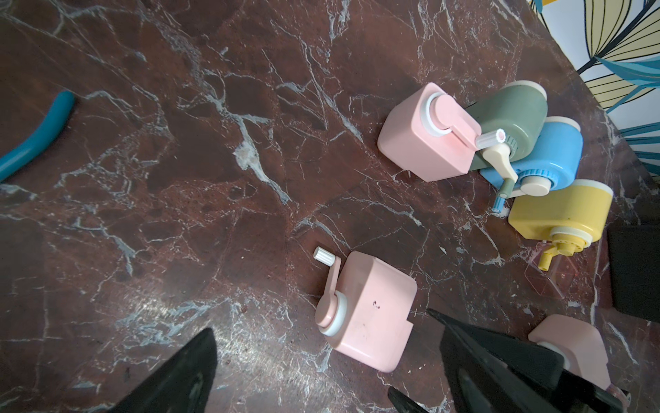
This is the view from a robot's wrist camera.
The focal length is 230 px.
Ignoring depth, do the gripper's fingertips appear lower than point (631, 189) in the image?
yes
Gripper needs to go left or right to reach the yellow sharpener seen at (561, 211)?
right
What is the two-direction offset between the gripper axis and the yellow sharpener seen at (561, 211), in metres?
right 0.278; down 0.043
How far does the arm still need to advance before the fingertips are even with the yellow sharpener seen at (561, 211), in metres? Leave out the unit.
0.181
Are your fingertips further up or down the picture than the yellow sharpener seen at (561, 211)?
down
